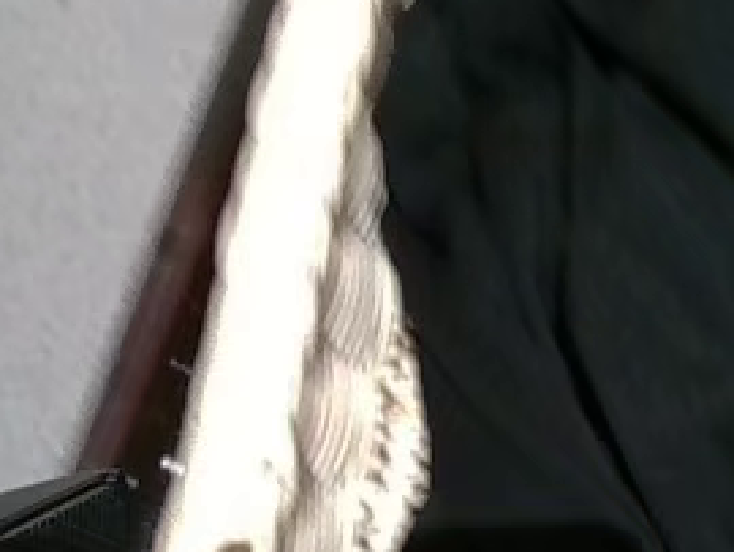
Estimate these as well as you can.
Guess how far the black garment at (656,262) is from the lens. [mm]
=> The camera is 186 mm from the black garment at (656,262).
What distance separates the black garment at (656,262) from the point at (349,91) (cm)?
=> Close to 6.1 cm.
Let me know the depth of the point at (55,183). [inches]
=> 26.1 in.
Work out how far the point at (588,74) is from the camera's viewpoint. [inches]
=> I'd say 7.9 in.
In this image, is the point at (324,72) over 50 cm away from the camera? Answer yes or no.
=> no
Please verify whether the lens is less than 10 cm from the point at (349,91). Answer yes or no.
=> no
